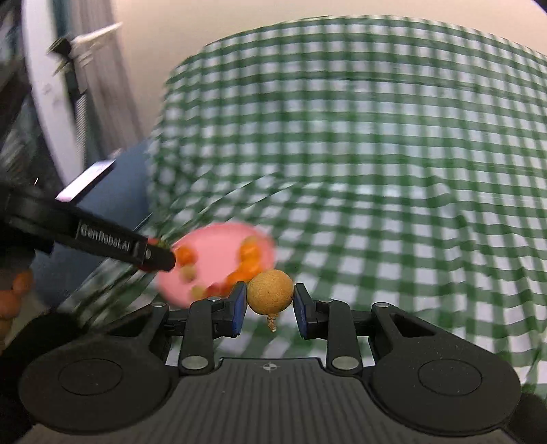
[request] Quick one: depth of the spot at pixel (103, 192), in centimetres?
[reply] 43.3
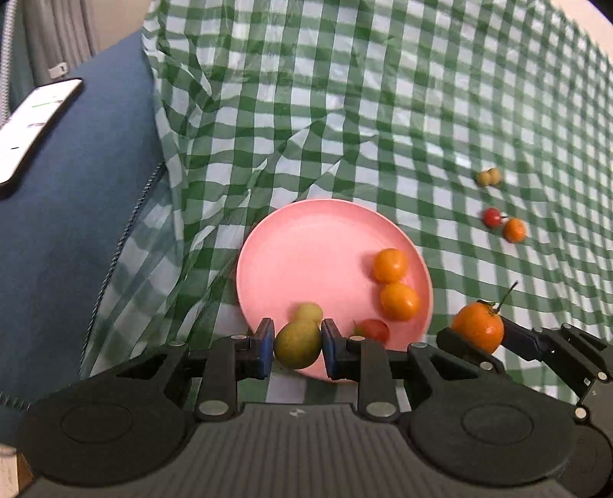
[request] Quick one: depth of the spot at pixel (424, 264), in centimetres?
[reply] 28.8
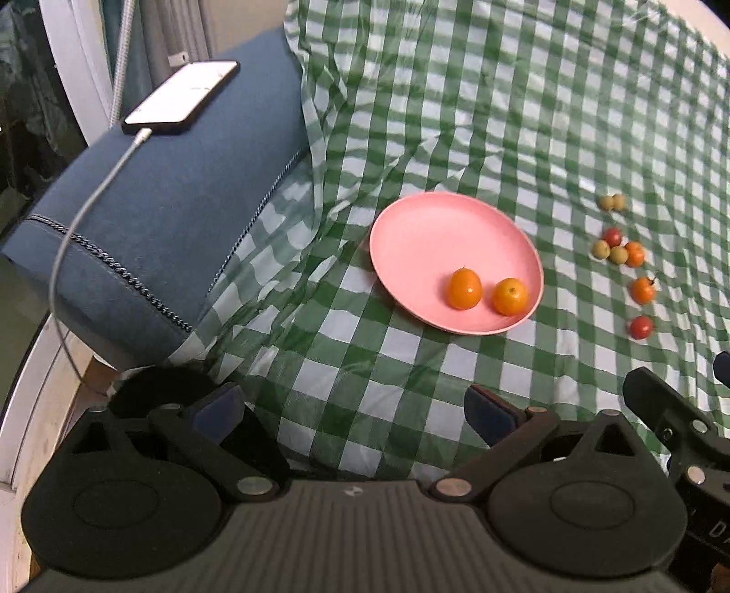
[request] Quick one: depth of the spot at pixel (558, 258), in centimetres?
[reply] 38.3
